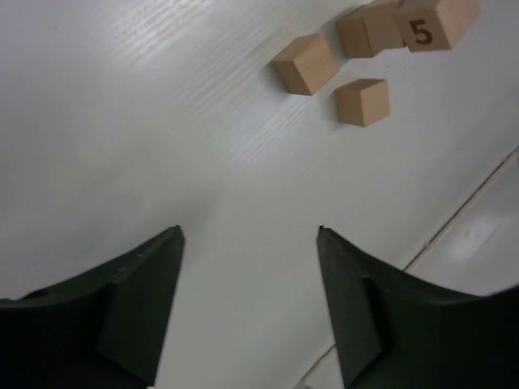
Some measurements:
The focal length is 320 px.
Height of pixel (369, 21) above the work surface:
3.4 cm
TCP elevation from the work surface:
9.7 cm
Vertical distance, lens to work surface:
21.8 cm
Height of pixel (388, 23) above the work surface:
5.0 cm
